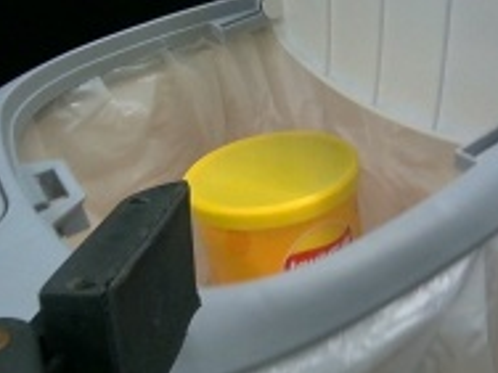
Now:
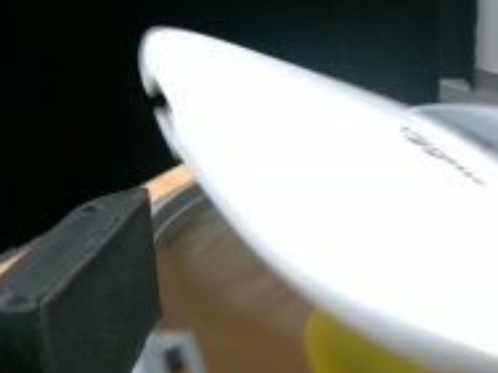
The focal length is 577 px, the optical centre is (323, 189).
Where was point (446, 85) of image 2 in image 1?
hidden
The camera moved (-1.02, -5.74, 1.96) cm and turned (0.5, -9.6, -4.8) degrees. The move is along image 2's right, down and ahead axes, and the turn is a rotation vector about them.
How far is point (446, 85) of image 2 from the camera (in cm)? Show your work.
Match in image 1: hidden, so can't triangulate
Depth by eye ≈ 198.8 cm
